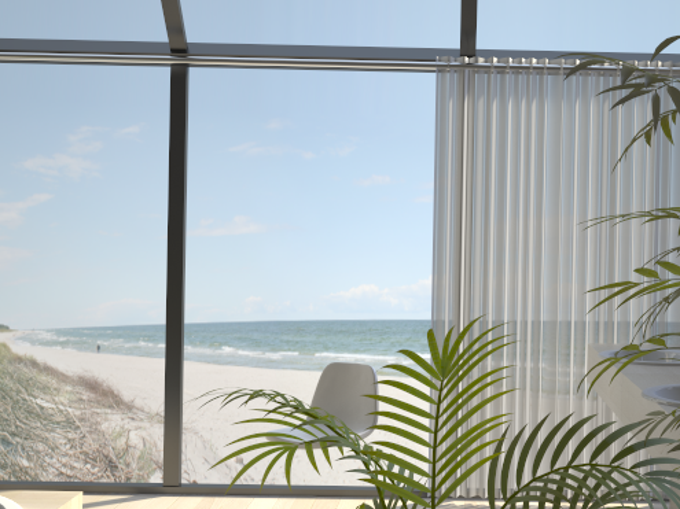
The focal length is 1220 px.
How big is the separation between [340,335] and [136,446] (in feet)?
9.64

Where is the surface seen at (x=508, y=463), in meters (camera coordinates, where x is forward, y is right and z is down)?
(2.11, 0.30, 0.37)

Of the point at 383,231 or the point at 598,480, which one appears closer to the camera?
the point at 598,480

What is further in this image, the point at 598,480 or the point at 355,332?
the point at 355,332

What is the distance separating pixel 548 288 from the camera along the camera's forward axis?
5667mm

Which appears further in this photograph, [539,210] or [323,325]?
[323,325]

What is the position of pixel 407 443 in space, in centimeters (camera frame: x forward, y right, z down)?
(1614, 90, 251)

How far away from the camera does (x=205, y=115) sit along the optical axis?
1606cm

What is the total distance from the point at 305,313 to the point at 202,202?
1.97 meters

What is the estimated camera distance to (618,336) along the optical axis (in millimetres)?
5648

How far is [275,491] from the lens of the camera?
19.3ft

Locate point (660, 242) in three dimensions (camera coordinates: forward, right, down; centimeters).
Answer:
(562, 151, -6)

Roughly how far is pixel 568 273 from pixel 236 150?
35.6 feet

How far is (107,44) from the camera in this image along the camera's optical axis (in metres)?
5.96

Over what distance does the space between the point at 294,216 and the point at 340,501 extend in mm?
10548

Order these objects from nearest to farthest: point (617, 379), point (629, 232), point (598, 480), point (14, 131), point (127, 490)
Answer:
1. point (598, 480)
2. point (617, 379)
3. point (629, 232)
4. point (127, 490)
5. point (14, 131)

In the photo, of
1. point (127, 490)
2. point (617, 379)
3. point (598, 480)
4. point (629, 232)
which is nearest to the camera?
point (598, 480)

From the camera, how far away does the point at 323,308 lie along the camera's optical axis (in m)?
16.2

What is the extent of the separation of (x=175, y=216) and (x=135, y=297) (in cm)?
1022

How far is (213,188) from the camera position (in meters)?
16.1

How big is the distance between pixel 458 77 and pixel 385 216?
10.4 m

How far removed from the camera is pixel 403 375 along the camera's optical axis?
635 inches

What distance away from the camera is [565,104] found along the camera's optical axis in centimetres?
564
